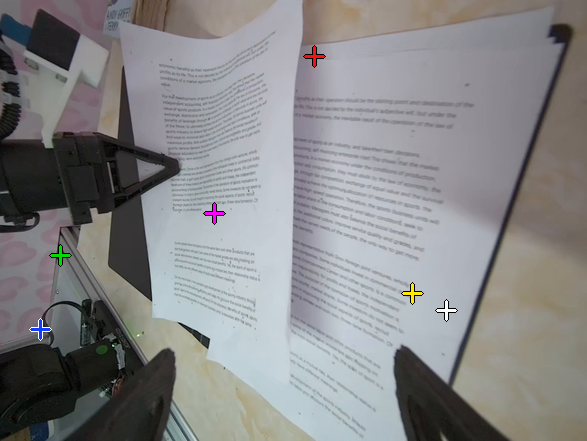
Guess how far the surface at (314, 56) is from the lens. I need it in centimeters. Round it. Maybe 20 centimetres.
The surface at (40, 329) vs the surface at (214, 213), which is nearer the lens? The surface at (214, 213) is in front.
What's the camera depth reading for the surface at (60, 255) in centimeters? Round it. Around 53 centimetres.
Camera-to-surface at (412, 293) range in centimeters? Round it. Around 17 centimetres.
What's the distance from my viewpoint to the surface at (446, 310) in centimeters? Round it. That's 16 centimetres.
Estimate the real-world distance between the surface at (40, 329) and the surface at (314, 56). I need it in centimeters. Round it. Approximately 84 centimetres.
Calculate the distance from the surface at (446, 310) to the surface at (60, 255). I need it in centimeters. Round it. Around 72 centimetres.
